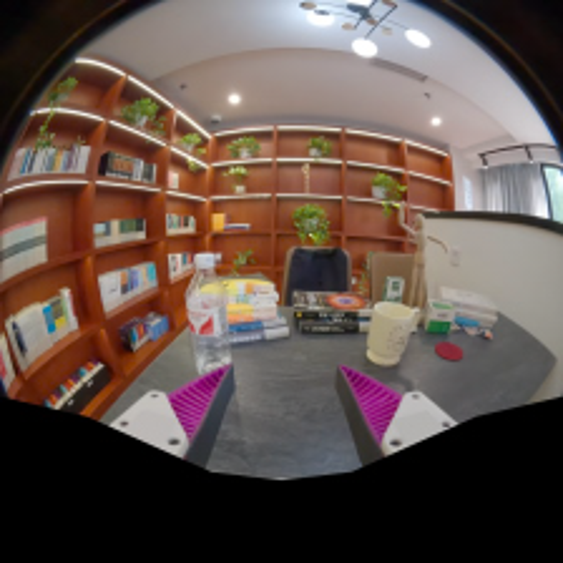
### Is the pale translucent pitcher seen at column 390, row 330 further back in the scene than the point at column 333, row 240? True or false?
False

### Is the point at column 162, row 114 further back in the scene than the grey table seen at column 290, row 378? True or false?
True

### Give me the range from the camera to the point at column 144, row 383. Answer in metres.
0.314 m

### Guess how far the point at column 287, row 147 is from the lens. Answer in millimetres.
2325 mm

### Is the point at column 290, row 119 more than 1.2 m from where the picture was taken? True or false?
True

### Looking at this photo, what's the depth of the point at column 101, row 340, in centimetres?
104.4 cm

